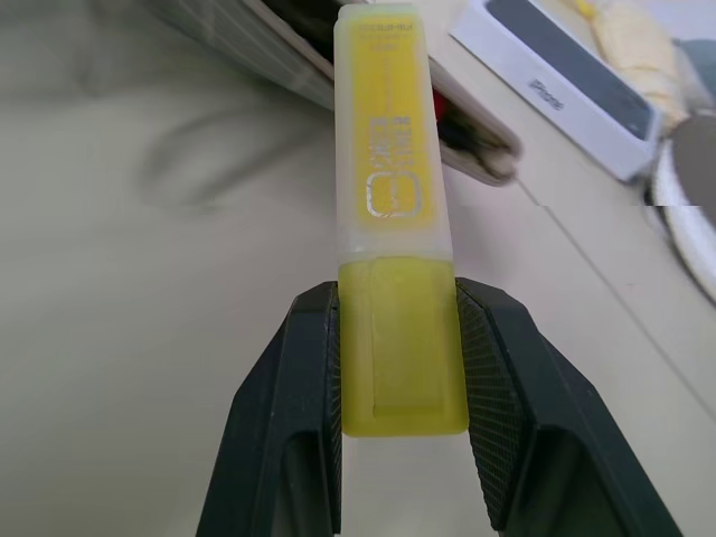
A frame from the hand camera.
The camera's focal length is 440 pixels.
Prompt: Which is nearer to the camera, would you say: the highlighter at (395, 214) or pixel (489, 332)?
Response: Pixel (489, 332)

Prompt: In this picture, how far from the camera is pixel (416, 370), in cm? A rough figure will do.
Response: 8 centimeters

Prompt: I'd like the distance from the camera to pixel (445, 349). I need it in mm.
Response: 84 millimeters

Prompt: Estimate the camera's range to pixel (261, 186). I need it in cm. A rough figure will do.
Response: 18 centimeters

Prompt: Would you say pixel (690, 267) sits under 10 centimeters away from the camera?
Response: No

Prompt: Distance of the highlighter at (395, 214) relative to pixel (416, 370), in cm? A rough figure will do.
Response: 3 centimeters

